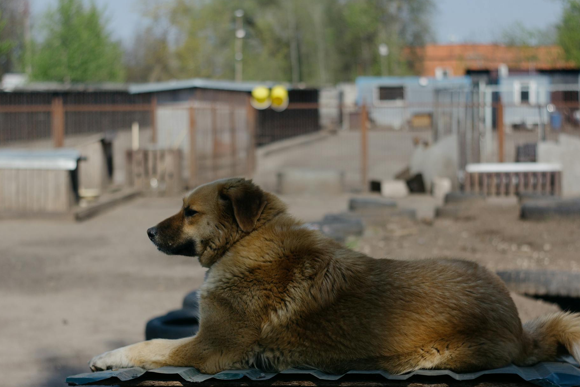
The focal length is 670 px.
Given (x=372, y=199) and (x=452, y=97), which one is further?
(x=452, y=97)

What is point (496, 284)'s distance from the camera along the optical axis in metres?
3.31

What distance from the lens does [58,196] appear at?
14927mm

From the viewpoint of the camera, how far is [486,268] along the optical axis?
352 centimetres

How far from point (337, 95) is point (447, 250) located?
4827 cm

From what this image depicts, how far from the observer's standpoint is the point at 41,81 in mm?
49331

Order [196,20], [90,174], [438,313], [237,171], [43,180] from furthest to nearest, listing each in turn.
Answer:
[196,20]
[237,171]
[90,174]
[43,180]
[438,313]

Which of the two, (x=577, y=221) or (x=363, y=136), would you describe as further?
(x=363, y=136)

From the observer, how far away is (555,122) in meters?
43.6

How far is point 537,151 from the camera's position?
62.1 feet

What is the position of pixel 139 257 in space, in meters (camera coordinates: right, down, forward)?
(-2.51, 1.06, 11.29)

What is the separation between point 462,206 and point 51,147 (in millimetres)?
21883

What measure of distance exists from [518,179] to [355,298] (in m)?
15.5

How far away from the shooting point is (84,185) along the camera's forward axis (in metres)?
19.4

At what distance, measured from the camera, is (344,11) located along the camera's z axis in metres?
75.4

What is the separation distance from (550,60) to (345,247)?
63.5m

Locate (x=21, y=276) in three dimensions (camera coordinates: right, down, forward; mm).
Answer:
(-3919, 1205, 9830)

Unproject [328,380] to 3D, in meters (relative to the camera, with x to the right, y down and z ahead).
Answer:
(0.17, 0.81, 2.90)

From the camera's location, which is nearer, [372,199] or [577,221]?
[577,221]

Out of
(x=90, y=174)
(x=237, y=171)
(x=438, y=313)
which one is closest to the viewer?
(x=438, y=313)

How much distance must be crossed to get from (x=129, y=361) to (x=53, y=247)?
929cm

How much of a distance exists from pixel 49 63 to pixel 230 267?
49655 mm

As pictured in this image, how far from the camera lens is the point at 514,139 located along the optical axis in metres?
36.8
